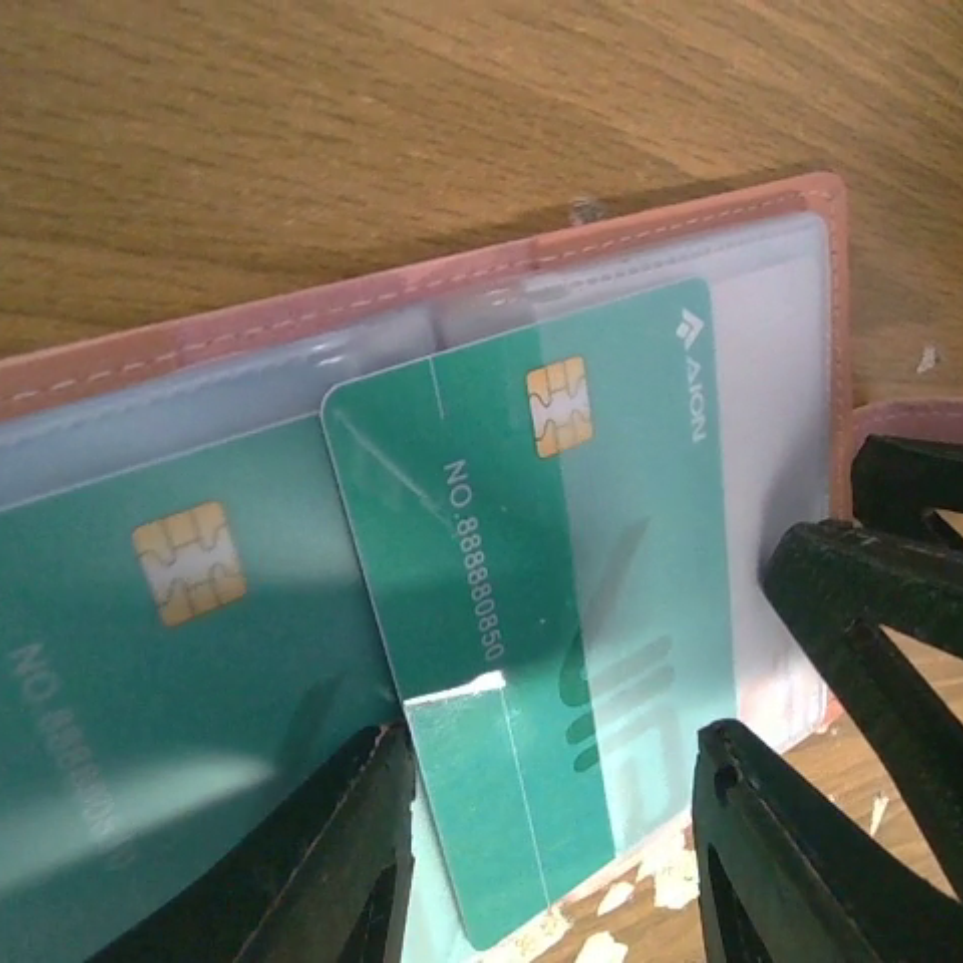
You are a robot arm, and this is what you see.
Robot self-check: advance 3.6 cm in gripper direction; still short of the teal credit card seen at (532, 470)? no
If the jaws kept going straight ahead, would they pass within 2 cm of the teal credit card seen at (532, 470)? no
